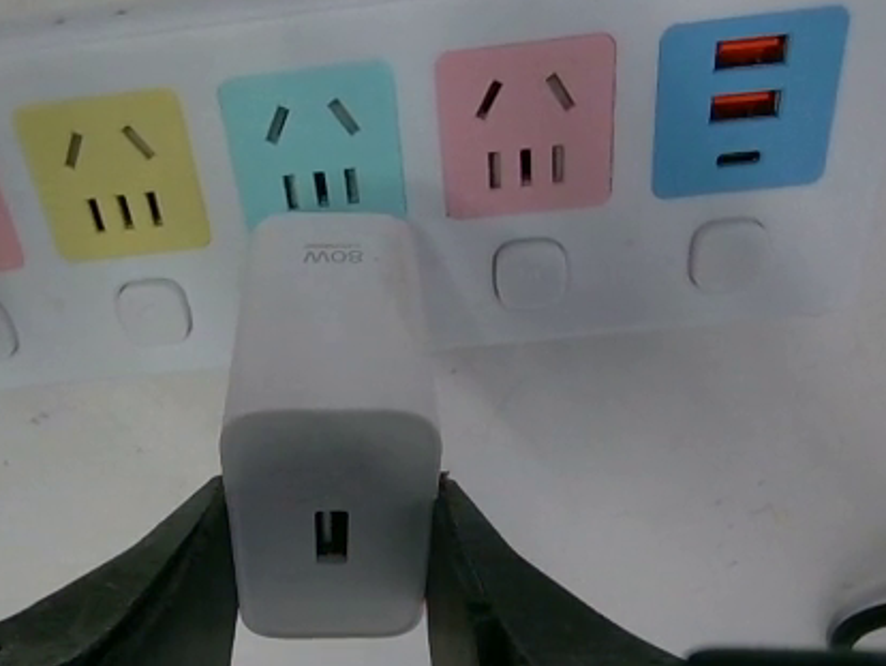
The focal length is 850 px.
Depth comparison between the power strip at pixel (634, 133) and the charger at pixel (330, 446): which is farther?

The power strip, by depth.

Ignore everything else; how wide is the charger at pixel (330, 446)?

About 3.0cm across.

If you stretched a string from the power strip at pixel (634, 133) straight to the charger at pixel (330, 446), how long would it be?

About 9.3cm.

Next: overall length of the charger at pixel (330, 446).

Approximately 7.4cm.

